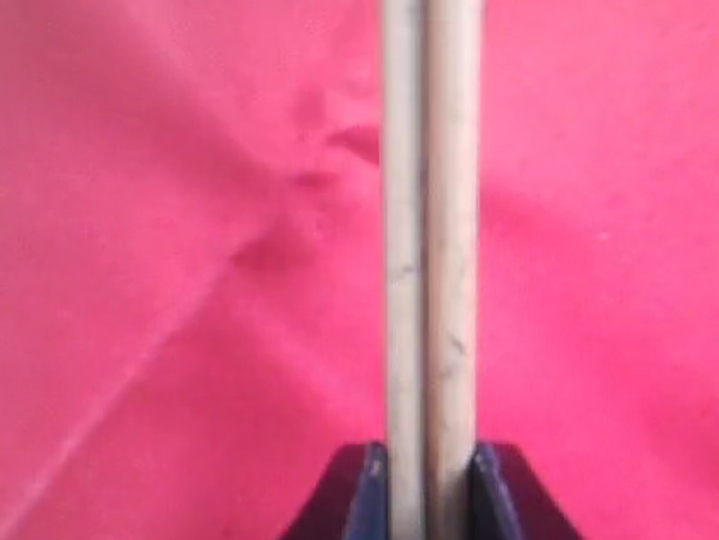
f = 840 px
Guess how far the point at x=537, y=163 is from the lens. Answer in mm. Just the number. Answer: 136
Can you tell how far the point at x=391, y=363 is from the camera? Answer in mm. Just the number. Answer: 104
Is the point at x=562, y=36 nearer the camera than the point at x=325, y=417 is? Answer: yes
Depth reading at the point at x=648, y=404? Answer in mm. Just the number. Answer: 144
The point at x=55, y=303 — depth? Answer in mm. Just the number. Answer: 151
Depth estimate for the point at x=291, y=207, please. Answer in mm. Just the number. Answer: 141
